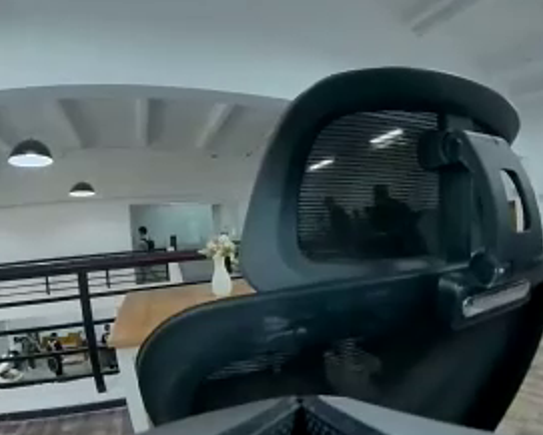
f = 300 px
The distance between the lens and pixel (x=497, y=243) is 19.1 cm.
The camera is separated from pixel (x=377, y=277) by 21.0 cm.
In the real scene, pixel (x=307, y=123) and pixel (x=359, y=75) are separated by 5.6 cm, point to point.
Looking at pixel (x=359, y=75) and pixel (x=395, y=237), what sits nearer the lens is pixel (x=359, y=75).
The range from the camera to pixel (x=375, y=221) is 25.8 cm.
